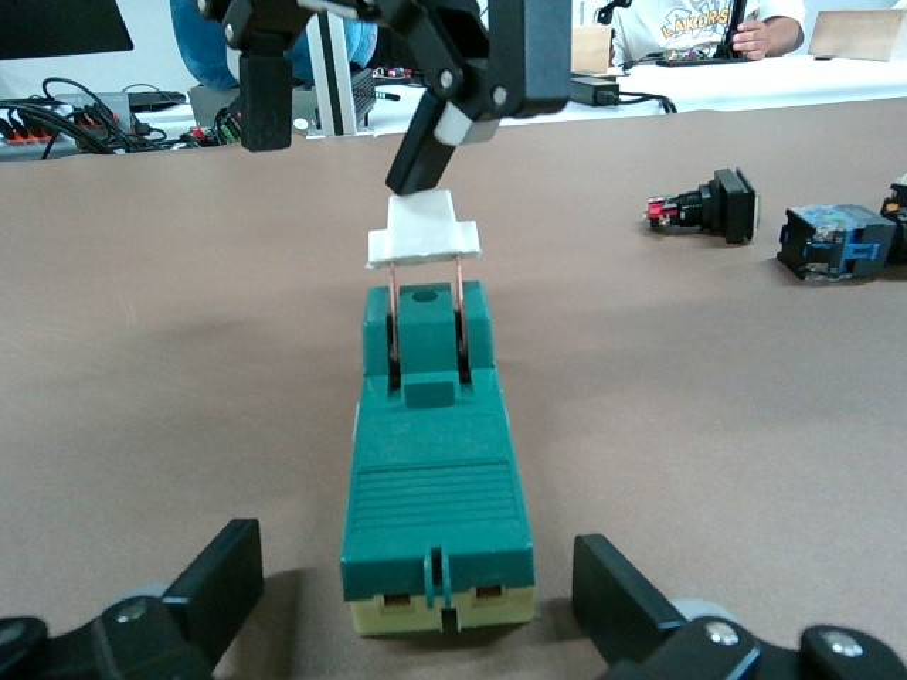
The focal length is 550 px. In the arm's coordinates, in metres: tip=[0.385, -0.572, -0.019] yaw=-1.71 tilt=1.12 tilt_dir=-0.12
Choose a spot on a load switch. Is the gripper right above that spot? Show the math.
Load switch: at (432, 454)
Where the gripper would land: (423, 553)
Error right in the image ≈ 0.005 m
Error up in the image ≈ 0.000 m
Image right, in the arm's axes = (cos(yaw), sin(yaw)) = (cos(-1.71), sin(-1.71)) = (-0.139, -0.990)
Image up, in the arm's axes = (-sin(yaw), cos(yaw)) = (0.990, -0.139)
Move = error right * image right + error up * image up = 0.005 * (-0.139, -0.990) + 0.000 * (0.990, -0.139) = (-0.001, -0.005) m
New position = tip + move = (0.385, -0.572) + (-0.001, -0.005) = (0.384, -0.577) m
Length of the move = sqrt((-0.001)^2 + (-0.005)^2) = 0.005 m
Lined up (within 0.02 m)? 0.005 < 0.02, so yes
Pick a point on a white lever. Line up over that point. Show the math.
White lever: at (423, 231)
Where the gripper would land: (423, 553)
Error right in the image ≈ 0.001 m
Error up in the image ≈ 0.083 m
Image right, in the arm's axes = (cos(yaw), sin(yaw)) = (cos(-1.71), sin(-1.71)) = (-0.139, -0.990)
Image up, in the arm's axes = (-sin(yaw), cos(yaw)) = (0.990, -0.139)
Move = error right * image right + error up * image up = 0.001 * (-0.139, -0.990) + 0.083 * (0.990, -0.139) = (0.082, -0.013) m
New position = tip + move = (0.385, -0.572) + (0.082, -0.013) = (0.467, -0.585) m
Length of the move = sqrt(0.082^2 + (-0.013)^2) = 0.083 m
Lined up before moving (within 0.02 m)? 0.083 >= 0.02, so no
